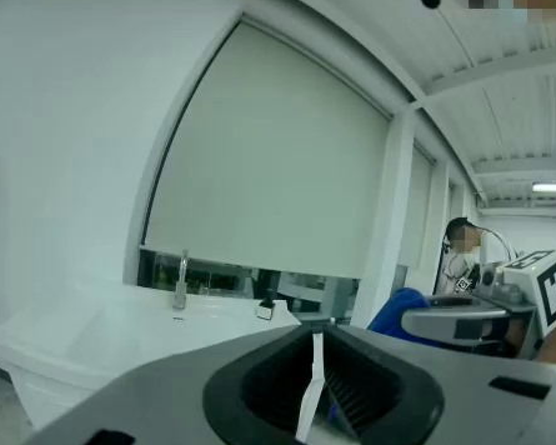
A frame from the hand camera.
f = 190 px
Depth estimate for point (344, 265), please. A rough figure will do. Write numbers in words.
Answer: One hundred thirty-five centimetres.
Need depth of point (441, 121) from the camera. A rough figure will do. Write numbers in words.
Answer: One hundred fifty-two centimetres.
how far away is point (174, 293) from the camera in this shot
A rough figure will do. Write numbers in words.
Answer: Seventy-six centimetres.
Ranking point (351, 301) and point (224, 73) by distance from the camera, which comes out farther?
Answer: Point (351, 301).
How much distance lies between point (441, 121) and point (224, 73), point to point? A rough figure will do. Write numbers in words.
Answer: Two hundred twenty-two centimetres.
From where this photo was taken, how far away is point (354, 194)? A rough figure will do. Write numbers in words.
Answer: One hundred forty-one centimetres.
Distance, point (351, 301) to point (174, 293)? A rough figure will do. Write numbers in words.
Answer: One hundred sixty-eight centimetres.
